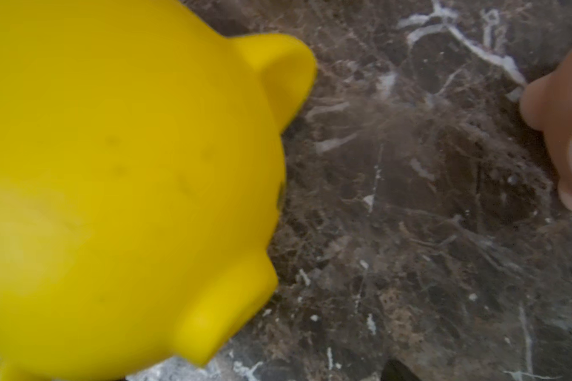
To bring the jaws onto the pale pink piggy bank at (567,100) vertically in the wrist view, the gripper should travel 75mm up.
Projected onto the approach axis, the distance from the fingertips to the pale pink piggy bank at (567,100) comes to 68mm.
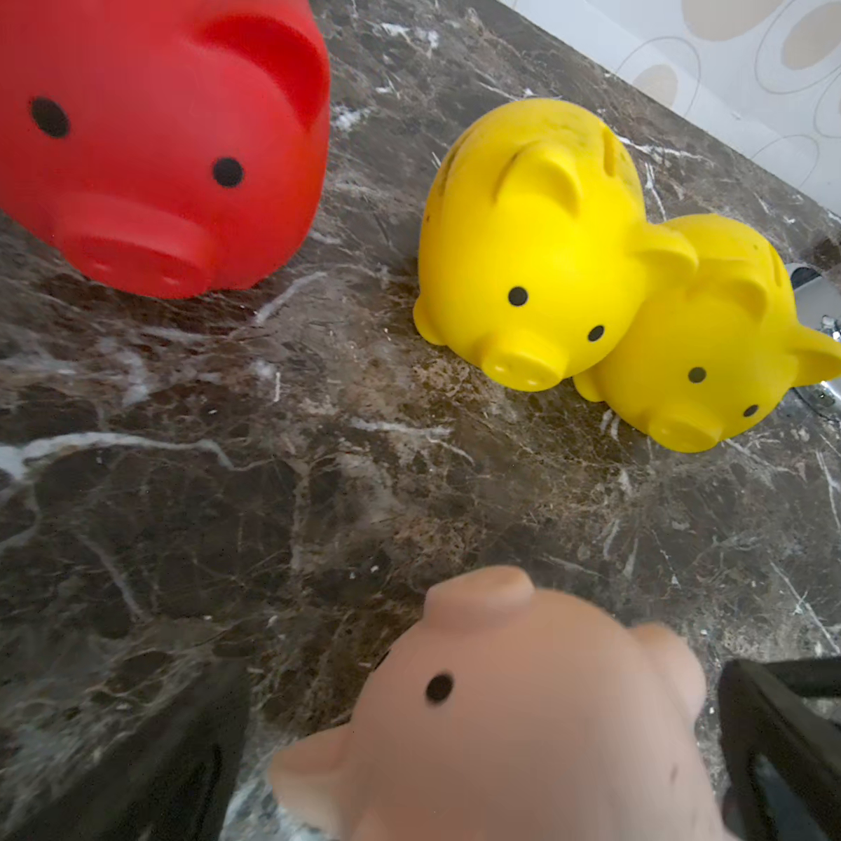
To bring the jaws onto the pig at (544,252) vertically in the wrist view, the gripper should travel 62mm up.
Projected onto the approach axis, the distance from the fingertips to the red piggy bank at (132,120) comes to 68mm.
